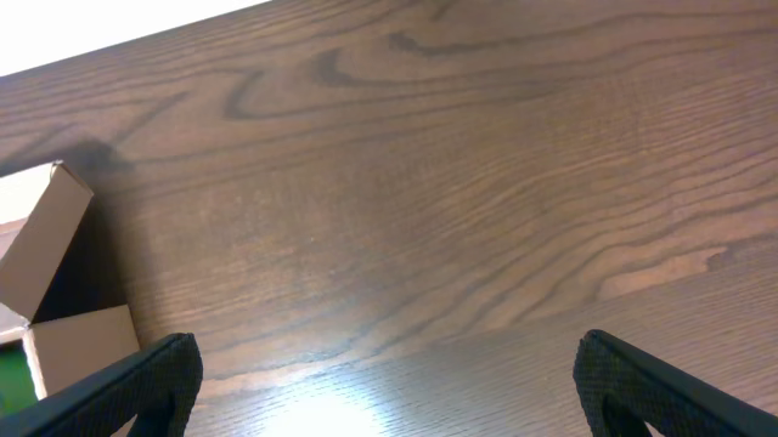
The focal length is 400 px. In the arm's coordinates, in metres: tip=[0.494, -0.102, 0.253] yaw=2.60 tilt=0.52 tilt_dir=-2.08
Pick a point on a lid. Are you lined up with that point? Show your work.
Lid: pixel (44, 193)
Where the gripper would land: (393, 283)
Gap right in the image ≈ -0.273 m
Gap up in the image ≈ 0.072 m
Image right, in the arm's axes = (cos(yaw), sin(yaw)) = (cos(2.60), sin(2.60)) = (-0.857, 0.516)
Image up, in the arm's axes = (-sin(yaw), cos(yaw)) = (-0.516, -0.857)
Move = gap right × image right + gap up × image up = -0.273 × (-0.857, 0.516) + 0.072 × (-0.516, -0.857) = (0.197, -0.203) m
New position = tip + move = (0.494, -0.102) + (0.197, -0.203) = (0.691, -0.305) m
Length of the move = √(0.197² + (-0.203)²) = 0.283 m
Lined up (within 0.02 m)? 0.283 ≥ 0.02, so no
